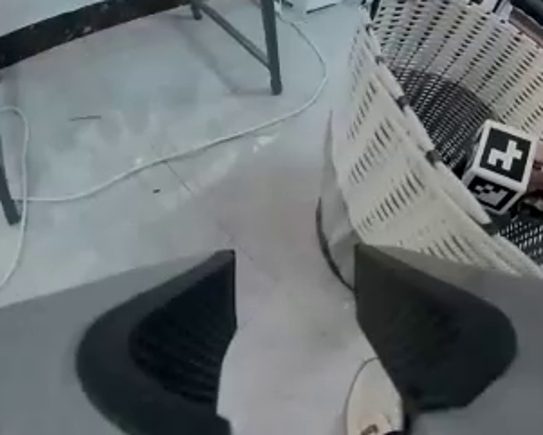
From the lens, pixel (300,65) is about 71 cm away.
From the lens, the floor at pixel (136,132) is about 52 cm away.
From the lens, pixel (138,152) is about 51 cm away.
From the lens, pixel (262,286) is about 47 cm away.
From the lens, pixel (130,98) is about 55 cm away.
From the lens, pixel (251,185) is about 53 cm away.
